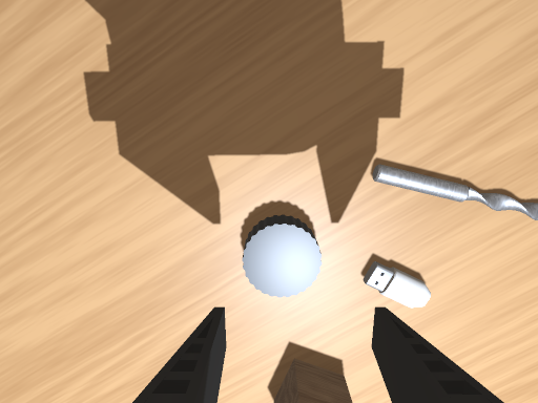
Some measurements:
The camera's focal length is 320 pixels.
Between the plug @ (397,285) and the cap @ (282,256), the end-of-arm tool is nearest to the cap.
Seen from the camera, the drill bit @ (450,190) lies at a depth of 161 mm.
Point (106,145) lies ahead of the gripper tips, along the gripper axis, by 63 mm.
